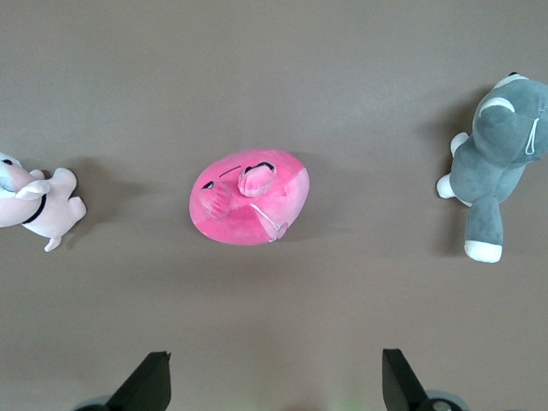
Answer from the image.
Need to align with the pink toy seen at 249,196: what's my horizontal and vertical correction? Answer in a sentence.
Answer:
It needs 5.2 cm to the left and 6.2 cm up.
How far does the hand need to go straight ahead to be even with the pink toy seen at 249,196? Tell me briefly.
Answer:
The pink toy seen at 249,196: 30.8 cm.
